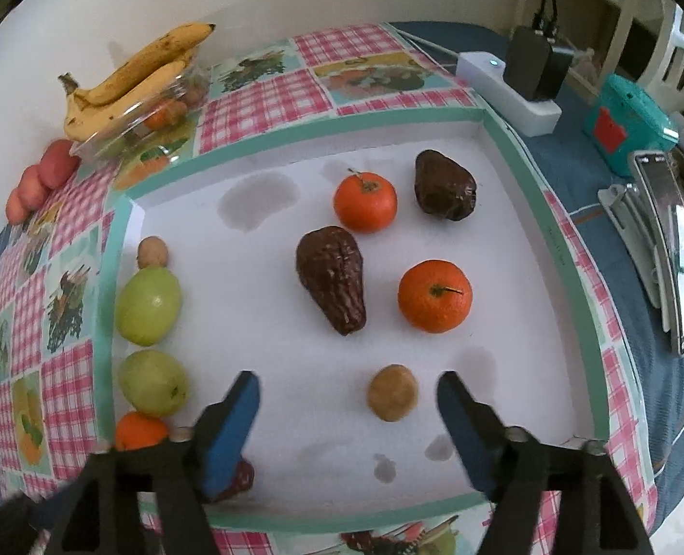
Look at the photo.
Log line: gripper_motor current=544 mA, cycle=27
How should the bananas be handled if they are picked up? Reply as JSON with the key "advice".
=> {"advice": "Grip them gently, since they bruise easily if squeezed."}
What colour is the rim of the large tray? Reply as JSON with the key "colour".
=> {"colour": "light green"}
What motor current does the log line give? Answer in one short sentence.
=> The motor current is 544 mA.
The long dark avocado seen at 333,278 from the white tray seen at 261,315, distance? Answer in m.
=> 0.054m.
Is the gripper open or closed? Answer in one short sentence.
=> The gripper is open.
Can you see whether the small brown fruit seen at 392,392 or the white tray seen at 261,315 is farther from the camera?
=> The white tray.
